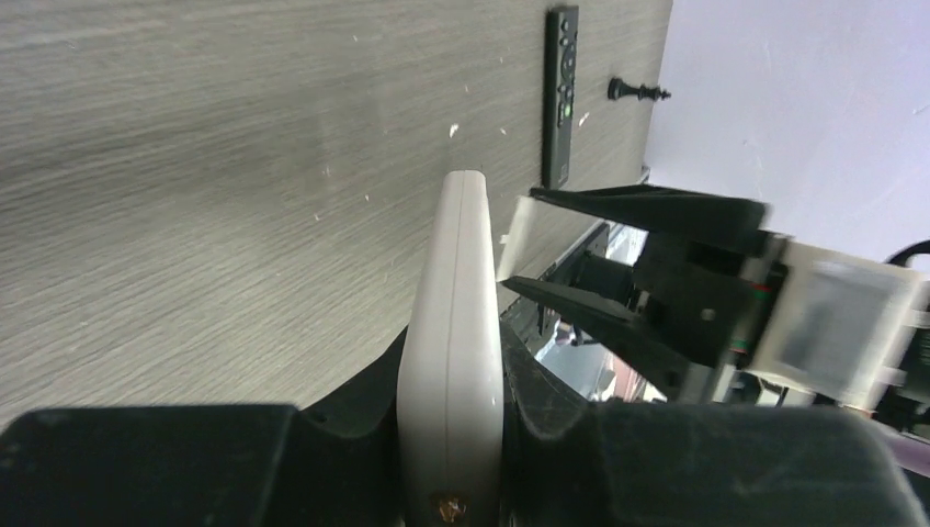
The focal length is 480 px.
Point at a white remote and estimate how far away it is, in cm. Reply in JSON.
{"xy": [450, 378], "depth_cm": 7.1}
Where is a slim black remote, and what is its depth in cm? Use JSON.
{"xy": [556, 164], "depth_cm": 43.1}
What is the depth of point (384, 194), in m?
0.268
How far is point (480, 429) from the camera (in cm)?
6.8
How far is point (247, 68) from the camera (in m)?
0.182
